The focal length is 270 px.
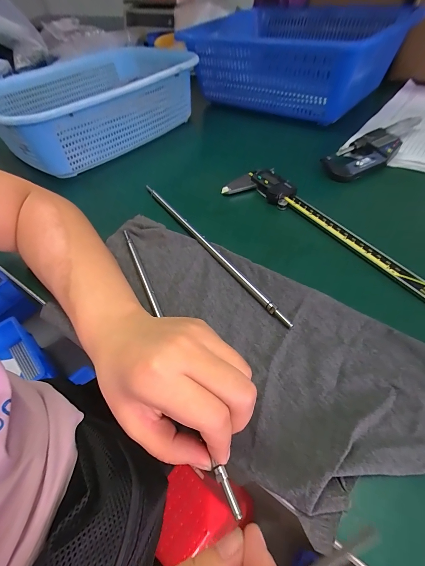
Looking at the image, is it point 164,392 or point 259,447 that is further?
point 259,447

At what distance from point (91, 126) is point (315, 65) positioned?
0.32m

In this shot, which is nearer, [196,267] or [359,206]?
[196,267]

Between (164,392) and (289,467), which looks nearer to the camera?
(164,392)

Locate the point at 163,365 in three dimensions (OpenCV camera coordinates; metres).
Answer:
(-0.025, 0.043, 0.136)

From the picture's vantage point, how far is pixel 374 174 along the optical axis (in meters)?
0.37

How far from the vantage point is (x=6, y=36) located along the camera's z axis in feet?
2.58

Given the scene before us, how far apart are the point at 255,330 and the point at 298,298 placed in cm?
4.7

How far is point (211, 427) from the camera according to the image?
130 mm

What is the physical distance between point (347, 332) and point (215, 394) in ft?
0.42

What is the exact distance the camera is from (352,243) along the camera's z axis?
0.27 m

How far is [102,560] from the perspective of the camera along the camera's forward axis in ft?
0.65

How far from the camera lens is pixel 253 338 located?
21.3cm

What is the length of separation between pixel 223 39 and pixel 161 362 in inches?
19.57

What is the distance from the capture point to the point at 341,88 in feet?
1.51

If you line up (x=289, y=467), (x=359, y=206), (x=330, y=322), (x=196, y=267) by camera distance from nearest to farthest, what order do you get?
1. (x=289, y=467)
2. (x=330, y=322)
3. (x=196, y=267)
4. (x=359, y=206)

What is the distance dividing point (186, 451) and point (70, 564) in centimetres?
15.6

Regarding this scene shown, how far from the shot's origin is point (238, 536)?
129 mm

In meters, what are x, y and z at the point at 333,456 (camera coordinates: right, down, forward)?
(0.069, 0.099, 0.144)

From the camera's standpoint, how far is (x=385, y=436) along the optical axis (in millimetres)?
158

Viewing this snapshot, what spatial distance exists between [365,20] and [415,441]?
67.2cm

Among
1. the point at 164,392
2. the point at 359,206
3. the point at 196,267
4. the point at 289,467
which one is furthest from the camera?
the point at 359,206

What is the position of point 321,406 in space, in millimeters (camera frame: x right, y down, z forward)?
(73, 84, 174)
